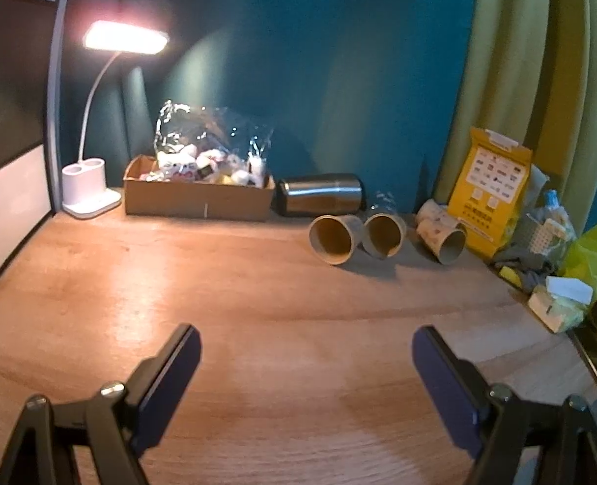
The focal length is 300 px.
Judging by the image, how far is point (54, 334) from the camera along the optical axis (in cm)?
22.2

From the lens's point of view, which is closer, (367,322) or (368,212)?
(367,322)

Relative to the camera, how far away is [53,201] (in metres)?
0.406

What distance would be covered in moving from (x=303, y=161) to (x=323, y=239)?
22.7 cm

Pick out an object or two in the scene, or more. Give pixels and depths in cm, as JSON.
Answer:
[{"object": "lit desk lamp", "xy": [92, 188], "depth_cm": 43.8}, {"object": "steel tumbler", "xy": [322, 193], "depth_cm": 55.5}]

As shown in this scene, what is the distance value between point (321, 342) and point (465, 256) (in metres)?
0.428

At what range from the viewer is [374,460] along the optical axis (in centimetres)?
19.6

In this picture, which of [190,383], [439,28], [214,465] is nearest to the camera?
[214,465]

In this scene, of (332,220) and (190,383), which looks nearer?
(190,383)

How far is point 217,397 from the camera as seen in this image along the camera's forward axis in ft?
0.744

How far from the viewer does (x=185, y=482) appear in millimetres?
153

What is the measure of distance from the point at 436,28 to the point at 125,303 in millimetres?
748

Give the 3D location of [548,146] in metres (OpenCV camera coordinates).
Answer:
(0.698, -0.278, 0.597)

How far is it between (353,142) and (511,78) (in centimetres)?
46.1

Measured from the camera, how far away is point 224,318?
31.1 cm

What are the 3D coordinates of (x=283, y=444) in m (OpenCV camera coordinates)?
(-0.013, 0.159, 0.200)

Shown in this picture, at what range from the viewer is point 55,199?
16.07 inches

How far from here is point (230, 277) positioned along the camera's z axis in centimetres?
37.6
